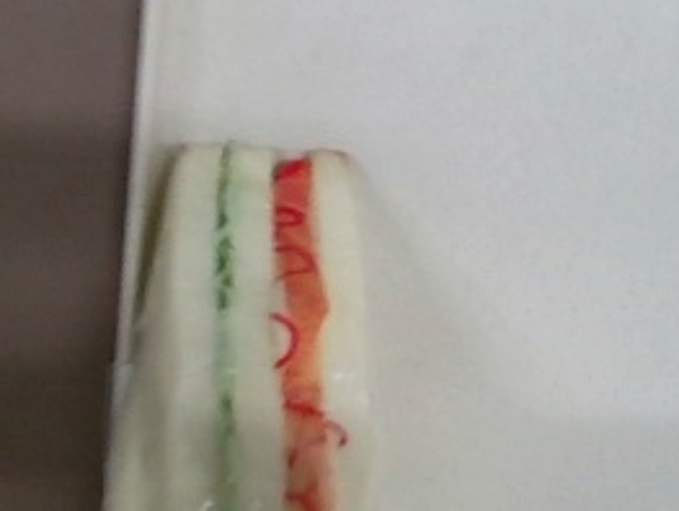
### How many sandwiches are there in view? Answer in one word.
One

### How far into the scene is the point at pixel (672, 267), counting from the camera?
about 306 mm

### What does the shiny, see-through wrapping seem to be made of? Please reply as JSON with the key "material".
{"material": "clear plastic"}

### Tell me how far into the scene the sandwich at pixel (246, 447) sits, measured from the camera.
about 237 mm

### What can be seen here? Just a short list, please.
layered sandwich, white surface, dark greyish-brown area

